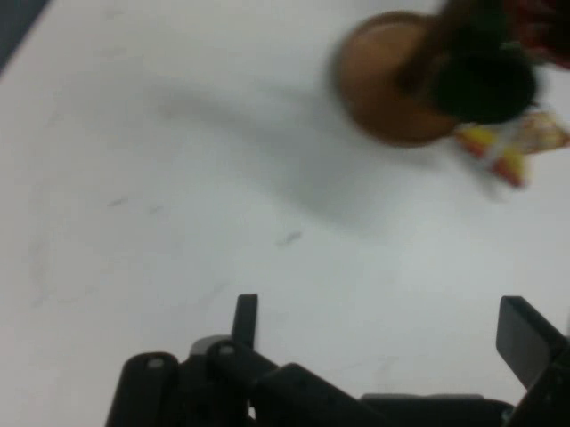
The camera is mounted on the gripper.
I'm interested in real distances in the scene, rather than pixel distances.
(1) From pixel (139, 107), how far is pixel (203, 161)? A rough figure will do.
Solution: 8 cm
(2) Judging from the image, how far is pixel (22, 387) from pixel (37, 157)? A rough figure will do.
Solution: 20 cm
(3) Tell me the distance from the camera to pixel (508, 269). A rough figure will do.
Solution: 50 cm
